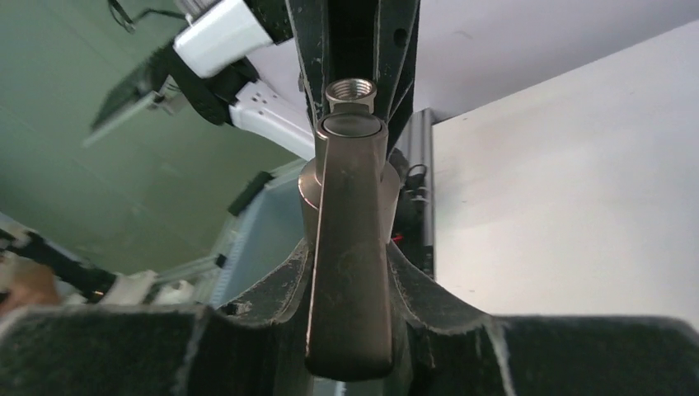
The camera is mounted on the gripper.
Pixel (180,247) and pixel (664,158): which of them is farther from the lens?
My answer is pixel (180,247).

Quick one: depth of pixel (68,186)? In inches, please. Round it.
Roughly 60 in.

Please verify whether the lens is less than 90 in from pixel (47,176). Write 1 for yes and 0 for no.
1

